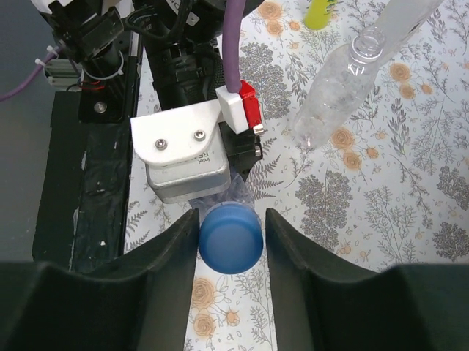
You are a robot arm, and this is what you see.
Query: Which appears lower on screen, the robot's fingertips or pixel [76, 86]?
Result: The robot's fingertips are lower in the photo.
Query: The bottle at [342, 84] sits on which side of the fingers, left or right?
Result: Right, judging by the image.
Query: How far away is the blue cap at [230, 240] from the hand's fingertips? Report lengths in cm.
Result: The gap is 1.7 cm.
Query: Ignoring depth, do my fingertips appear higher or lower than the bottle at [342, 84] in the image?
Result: In the image, the fingertips appear lower than the bottle at [342, 84].
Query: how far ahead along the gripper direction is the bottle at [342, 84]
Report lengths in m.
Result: Approximately 0.205 m.
